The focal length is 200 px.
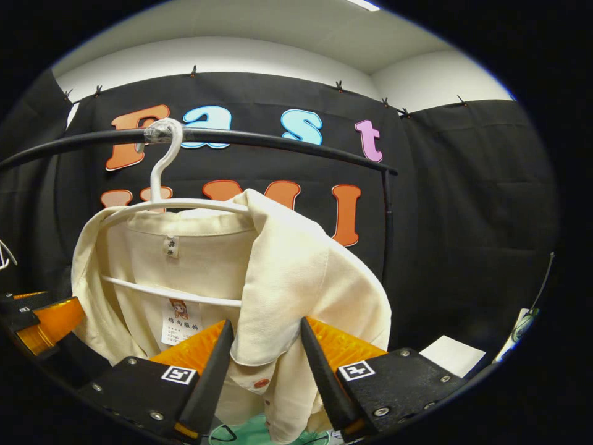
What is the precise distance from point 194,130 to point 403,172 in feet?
4.004

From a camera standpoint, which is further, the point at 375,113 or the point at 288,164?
the point at 375,113

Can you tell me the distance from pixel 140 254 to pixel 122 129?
158 millimetres

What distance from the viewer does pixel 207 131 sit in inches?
6.58

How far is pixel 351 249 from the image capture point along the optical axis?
915mm

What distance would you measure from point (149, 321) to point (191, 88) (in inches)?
39.87

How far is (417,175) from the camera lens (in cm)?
112.3

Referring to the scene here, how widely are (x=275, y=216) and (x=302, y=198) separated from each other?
0.691m

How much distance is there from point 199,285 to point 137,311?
0.420 ft

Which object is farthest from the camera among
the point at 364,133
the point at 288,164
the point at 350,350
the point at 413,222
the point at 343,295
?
the point at 413,222

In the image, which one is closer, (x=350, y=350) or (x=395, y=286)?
(x=350, y=350)

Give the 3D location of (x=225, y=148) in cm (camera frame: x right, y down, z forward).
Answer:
(-26.2, -33.0, 67.8)

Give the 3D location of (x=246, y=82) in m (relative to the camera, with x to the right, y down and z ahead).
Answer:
(-0.200, -0.773, 0.703)

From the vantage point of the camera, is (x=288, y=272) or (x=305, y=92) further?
(x=305, y=92)

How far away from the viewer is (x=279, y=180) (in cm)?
76.7

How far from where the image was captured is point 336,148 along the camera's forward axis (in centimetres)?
86.9

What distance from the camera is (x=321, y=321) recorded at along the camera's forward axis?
5.33 inches

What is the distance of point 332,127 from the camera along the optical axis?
2.852 feet

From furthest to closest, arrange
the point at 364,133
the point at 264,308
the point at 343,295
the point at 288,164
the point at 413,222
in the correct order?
1. the point at 413,222
2. the point at 364,133
3. the point at 288,164
4. the point at 343,295
5. the point at 264,308

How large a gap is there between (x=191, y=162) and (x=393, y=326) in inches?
63.30

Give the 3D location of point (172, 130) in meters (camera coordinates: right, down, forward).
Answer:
(-0.110, -0.100, 0.138)

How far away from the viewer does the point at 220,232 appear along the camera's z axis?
156mm

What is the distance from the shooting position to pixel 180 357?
0.067 meters
